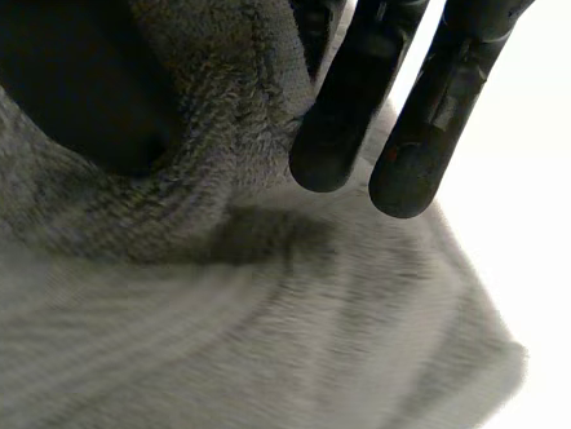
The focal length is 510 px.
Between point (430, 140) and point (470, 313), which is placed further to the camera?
point (470, 313)

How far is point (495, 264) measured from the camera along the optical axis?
0.769 feet

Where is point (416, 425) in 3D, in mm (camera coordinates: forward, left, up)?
(177, -44, -71)

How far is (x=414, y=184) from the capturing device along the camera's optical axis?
12.0cm

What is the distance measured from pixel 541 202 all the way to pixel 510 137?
0.037 metres

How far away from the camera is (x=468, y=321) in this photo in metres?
0.197

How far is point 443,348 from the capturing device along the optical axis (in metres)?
0.188

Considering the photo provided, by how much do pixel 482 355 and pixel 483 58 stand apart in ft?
0.401

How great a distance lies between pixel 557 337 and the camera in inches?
9.47

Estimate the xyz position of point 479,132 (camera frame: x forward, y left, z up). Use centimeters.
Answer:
(26.1, -9.7, 4.1)

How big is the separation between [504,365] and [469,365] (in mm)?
21

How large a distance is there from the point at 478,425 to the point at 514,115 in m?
0.168

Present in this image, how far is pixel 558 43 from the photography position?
0.335 metres

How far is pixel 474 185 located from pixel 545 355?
0.266ft

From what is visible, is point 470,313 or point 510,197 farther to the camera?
point 510,197

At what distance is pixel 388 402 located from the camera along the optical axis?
0.563ft

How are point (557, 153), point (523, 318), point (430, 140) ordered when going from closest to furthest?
point (430, 140) → point (523, 318) → point (557, 153)

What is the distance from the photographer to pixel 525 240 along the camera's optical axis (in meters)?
0.252

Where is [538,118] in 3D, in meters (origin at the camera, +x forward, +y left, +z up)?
(0.295, -0.142, 0.054)

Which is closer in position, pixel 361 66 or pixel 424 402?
pixel 361 66

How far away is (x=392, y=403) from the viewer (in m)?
0.173

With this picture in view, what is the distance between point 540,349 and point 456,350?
0.065 meters

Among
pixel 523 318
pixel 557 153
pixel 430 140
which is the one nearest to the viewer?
pixel 430 140
